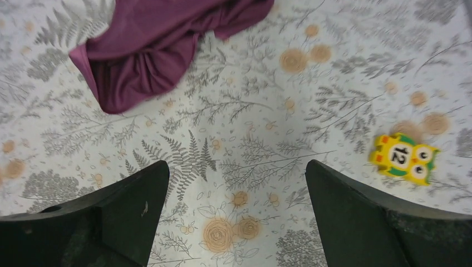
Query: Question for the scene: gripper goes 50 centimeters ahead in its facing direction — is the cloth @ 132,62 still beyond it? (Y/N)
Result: N
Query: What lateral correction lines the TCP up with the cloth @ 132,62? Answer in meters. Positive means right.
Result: -0.158
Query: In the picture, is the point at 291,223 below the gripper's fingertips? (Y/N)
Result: Y
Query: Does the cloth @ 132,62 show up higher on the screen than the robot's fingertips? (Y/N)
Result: Y
